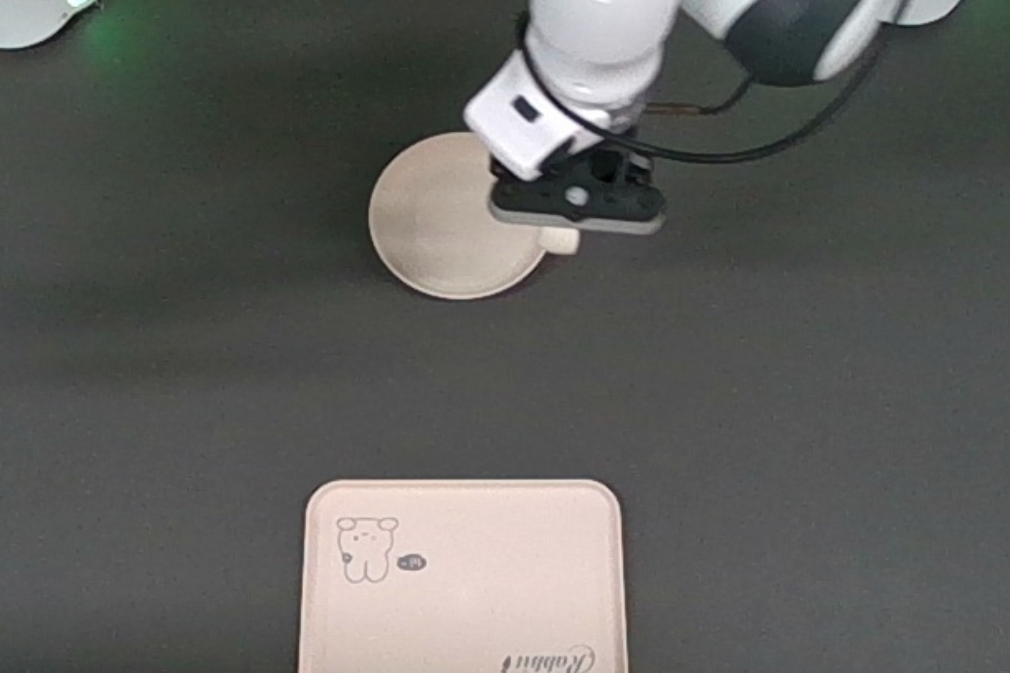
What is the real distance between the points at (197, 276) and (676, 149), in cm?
54.1
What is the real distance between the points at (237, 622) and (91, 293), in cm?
38.8
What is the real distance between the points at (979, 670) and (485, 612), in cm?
45.1
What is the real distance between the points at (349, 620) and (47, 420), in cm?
37.6
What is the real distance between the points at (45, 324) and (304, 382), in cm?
28.8
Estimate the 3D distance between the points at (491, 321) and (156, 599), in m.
0.433
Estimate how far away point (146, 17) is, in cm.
127.0
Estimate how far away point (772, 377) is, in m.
1.087
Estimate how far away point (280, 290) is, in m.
1.148
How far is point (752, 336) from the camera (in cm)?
110.1
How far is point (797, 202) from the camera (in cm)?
115.2
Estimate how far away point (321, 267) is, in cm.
115.2
